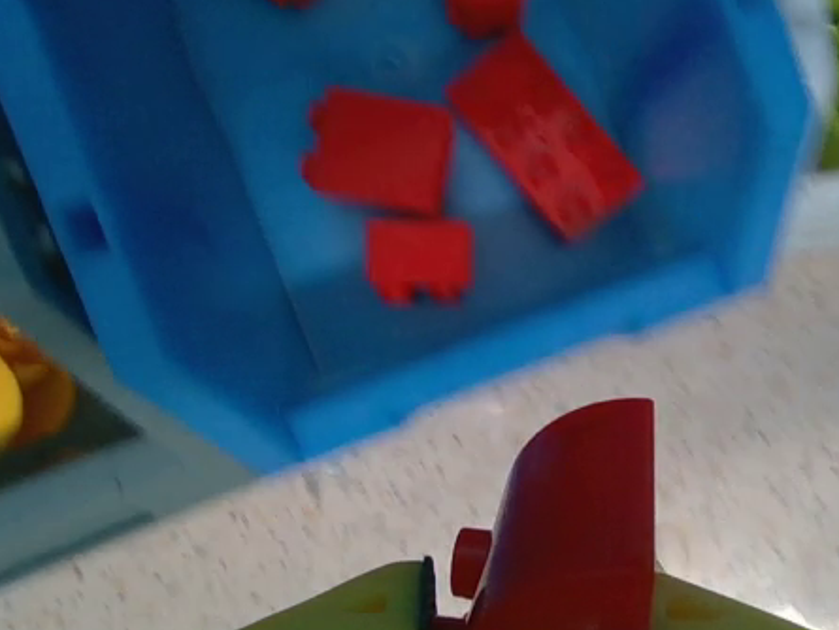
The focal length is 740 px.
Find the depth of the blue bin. approx. 20.0 centimeters
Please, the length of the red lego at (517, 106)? approx. 6.4 centimeters
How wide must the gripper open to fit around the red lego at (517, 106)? approx. 3.1 centimeters
